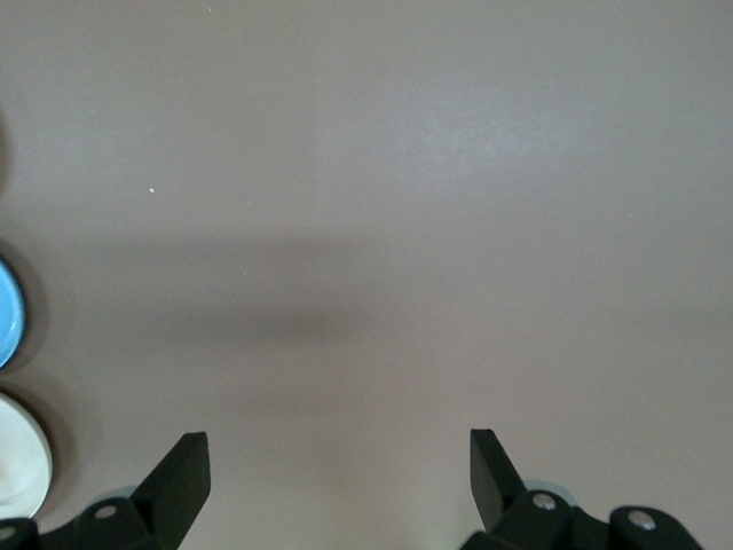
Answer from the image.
[request] What's the depth to the point at 712,189? (Unit: inches) Format: JSON
[reply] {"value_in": 19.6}
[request] What's the range from the camera to the point at 491,523? (Unit: inches) Format: JSON
[reply] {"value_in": 4.8}
[request] Compute the depth of the point at 385,415 in camera coordinates. (Unit: inches) Format: JSON
[reply] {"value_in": 22.6}
[request] Distance from camera to the point at 322,37: does it exceed 50 inches? Format: JSON
[reply] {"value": false}
[request] Find the distance between the point at 99,383 and the camera. (Unit: inches) Format: JSON
[reply] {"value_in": 22.8}
[request] What's the distance from my viewpoint to the point at 404,277? (Unit: inches) Format: JSON
[reply] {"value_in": 21.0}
[request] The point at 84,143 is how far from the camera? (Unit: inches) Format: JSON
[reply] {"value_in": 20.2}
[request] Based on this photo, what's the distance between the point at 712,189 and the point at 99,383? (Unit: inches) Format: JSON
[reply] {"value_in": 31.0}
